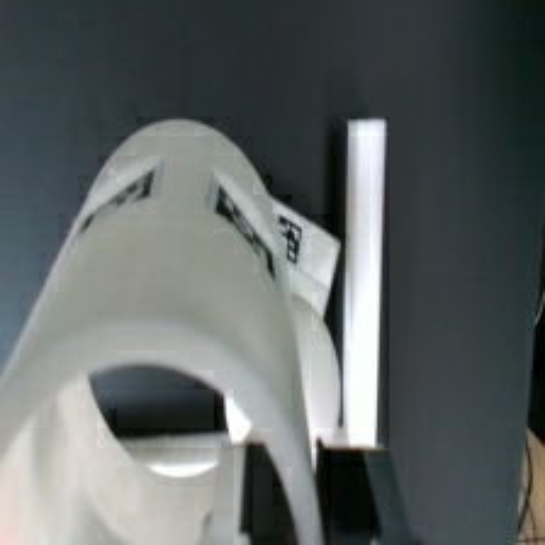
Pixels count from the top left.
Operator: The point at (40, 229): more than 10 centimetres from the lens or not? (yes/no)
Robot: yes
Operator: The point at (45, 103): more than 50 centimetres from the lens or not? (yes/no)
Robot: no
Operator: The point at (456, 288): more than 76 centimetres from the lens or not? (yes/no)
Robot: no
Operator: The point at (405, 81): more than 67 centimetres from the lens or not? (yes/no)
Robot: no
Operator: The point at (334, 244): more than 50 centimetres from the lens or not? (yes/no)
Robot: no
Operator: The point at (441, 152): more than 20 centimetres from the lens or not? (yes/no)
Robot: yes
